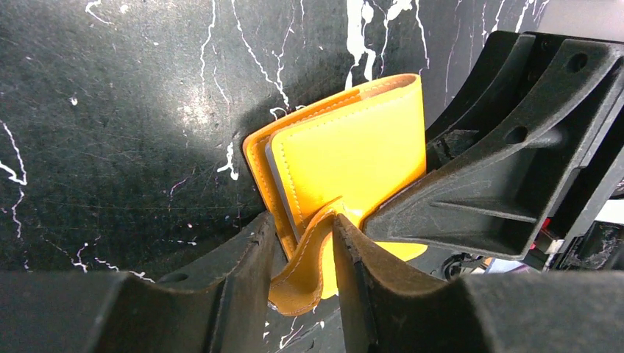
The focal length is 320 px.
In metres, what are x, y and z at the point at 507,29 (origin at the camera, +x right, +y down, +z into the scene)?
(0.151, -0.112, 0.235)

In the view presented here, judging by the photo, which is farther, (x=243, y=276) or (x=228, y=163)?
(x=228, y=163)

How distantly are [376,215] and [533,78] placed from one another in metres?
0.099

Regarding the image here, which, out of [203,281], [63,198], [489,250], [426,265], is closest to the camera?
[203,281]

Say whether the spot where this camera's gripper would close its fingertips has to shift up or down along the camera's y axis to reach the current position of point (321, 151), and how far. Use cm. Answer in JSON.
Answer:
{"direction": "up", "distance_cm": 2.9}

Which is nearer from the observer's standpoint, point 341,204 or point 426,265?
point 341,204

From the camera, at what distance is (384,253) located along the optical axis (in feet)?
0.308

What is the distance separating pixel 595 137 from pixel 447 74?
0.094m

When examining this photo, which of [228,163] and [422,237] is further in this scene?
[422,237]

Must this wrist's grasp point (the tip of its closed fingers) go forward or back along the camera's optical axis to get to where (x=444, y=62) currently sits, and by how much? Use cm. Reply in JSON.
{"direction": "forward", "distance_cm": 4.7}

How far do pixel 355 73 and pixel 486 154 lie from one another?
0.070 metres

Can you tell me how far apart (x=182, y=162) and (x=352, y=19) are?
95 millimetres

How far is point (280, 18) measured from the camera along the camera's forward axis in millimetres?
118

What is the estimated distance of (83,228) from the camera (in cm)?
10.1

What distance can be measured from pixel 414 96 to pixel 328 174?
0.048 meters

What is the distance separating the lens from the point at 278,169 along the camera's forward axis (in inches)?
4.93

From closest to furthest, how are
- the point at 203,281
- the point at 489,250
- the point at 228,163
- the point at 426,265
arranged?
the point at 203,281, the point at 228,163, the point at 489,250, the point at 426,265

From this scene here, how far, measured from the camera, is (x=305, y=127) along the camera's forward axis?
4.85 inches

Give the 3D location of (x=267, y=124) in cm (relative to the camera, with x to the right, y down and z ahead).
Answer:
(-1.6, -2.3, 13.2)

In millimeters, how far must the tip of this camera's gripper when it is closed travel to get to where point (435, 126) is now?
89

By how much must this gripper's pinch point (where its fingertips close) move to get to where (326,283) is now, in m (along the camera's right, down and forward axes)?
(0.012, 0.034, 0.008)

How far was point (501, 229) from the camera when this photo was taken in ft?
0.530

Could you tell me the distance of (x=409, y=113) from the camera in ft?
0.440

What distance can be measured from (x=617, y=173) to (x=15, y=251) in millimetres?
226

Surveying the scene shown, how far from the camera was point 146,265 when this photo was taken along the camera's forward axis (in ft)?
0.392

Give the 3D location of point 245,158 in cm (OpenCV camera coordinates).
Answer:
(-2.5, -0.9, 13.1)

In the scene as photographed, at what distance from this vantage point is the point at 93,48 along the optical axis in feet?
0.284
